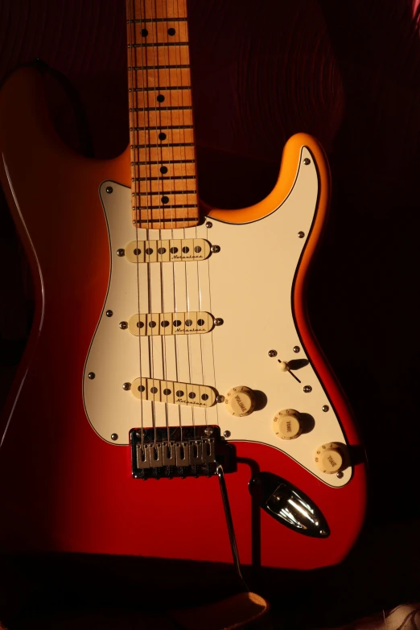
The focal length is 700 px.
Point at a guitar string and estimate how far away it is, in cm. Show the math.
Pixel: (171, 217)
Edge pixels: (155, 2), (168, 446)
Apparent size = √((168 − 155)² + (446 − 2)²) = 444 px
Real size ≈ 38.0 cm
Distance from the camera = focal length × real size ÷ apparent size = 700 × 38.0 ÷ 444 = 59.9 cm
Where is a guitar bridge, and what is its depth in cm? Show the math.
Pixel: (179, 452)
Edge pixels: (131, 452), (233, 452)
Apparent size = 233 − 131 = 102 px
Real size ≈ 8.1 cm
Distance from the camera = focal length × real size ÷ apparent size = 700 × 8.1 ÷ 102 = 55.6 cm
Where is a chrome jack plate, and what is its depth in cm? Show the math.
Pixel: (289, 505)
Edge pixels: (253, 477), (328, 535)
Apparent size = √((328 − 253)² + (535 − 477)²) = 95 px
Real size ≈ 7.6 cm
Distance from the camera = focal length × real size ÷ apparent size = 700 × 7.6 ÷ 95 = 56.0 cm
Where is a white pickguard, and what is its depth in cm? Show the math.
Pixel: (228, 345)
Edge pixels: (203, 422), (302, 150)
Apparent size = √((302 − 203)² + (422 − 150)²) = 289 px
Real size ≈ 23.6 cm
Distance from the camera = focal length × real size ÷ apparent size = 700 × 23.6 ÷ 289 = 57.2 cm
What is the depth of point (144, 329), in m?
0.569
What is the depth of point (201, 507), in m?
0.561
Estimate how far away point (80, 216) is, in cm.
57.8
